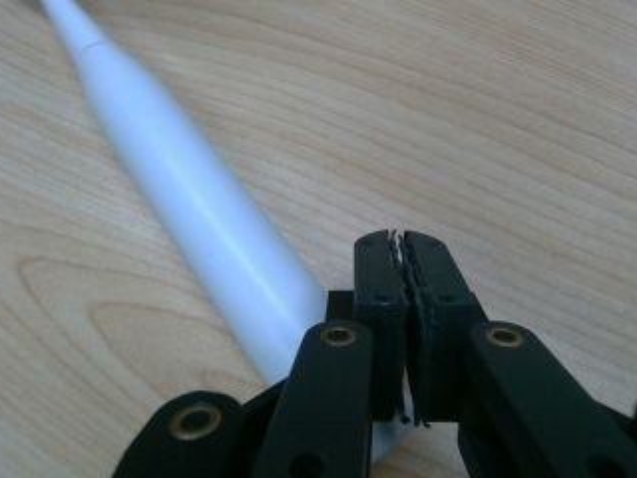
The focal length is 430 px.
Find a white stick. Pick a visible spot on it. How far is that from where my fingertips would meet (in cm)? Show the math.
Where the fingertips would meet: pixel (393, 263), depth ≈ 11.2 cm
White stick: pixel (261, 285), depth ≈ 10.7 cm
Ahead = object depth − fingertip depth = 10.7 − 11.2 = -0.5 cm
Right of the fingertips ≈ -3.3 cm
Down from the fingertips ≈ 0.5 cm
Straight-line distance = √(ahead² + right² + down²) = √((-0.5)² + (-3.3)² + 0.5²) = 3.4 cm
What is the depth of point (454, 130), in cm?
15.0
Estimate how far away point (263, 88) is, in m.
0.156
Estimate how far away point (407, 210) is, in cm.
13.8
